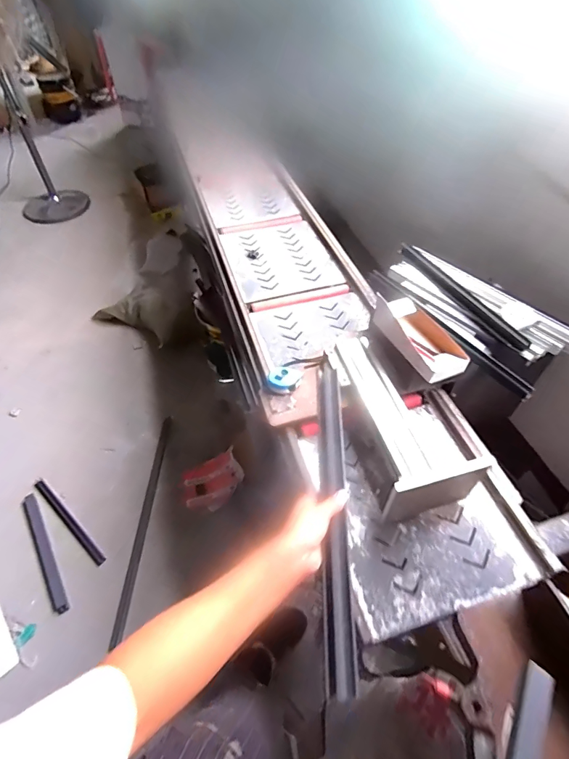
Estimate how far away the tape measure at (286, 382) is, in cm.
93.4
